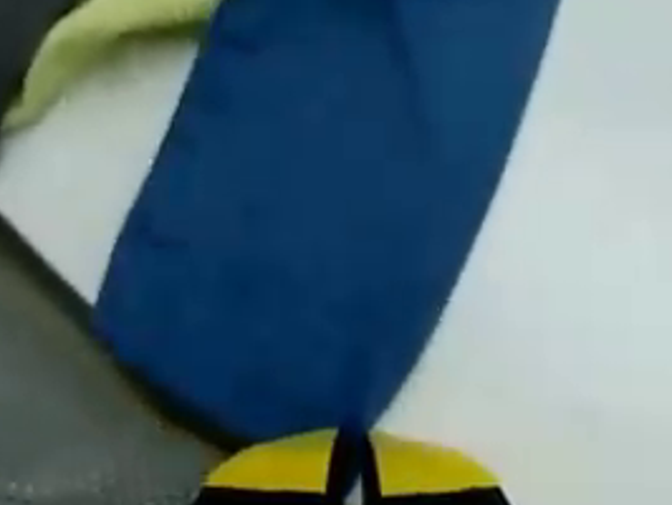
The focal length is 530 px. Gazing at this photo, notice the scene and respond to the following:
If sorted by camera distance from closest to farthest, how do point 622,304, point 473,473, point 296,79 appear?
point 473,473
point 622,304
point 296,79

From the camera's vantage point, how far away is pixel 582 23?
0.521 feet

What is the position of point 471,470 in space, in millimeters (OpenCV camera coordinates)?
(24, 41, 91)

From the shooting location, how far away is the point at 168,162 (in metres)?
0.15

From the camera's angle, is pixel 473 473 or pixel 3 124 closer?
pixel 473 473

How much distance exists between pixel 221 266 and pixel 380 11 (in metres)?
0.09

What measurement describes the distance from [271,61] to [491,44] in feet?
0.23

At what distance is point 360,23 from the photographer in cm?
15.4

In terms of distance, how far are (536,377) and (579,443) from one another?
0.072ft

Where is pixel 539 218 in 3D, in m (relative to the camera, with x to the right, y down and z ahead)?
(0.056, -0.009, 0.142)

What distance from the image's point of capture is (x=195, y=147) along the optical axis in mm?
151

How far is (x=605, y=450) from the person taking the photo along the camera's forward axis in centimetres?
12.3

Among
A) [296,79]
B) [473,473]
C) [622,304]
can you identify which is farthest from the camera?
[296,79]

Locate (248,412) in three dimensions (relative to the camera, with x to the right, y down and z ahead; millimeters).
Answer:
(-22, 41, 131)

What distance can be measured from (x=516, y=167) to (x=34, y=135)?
6.20 inches

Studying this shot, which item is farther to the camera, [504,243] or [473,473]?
[504,243]

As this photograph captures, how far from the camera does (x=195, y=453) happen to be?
14.2 centimetres

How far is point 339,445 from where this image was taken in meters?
0.10

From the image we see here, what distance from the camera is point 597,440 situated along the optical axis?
124 mm

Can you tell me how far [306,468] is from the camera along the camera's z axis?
0.09m

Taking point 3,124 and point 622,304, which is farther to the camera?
point 3,124

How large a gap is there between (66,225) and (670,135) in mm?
193

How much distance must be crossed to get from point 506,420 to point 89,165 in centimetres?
14.3
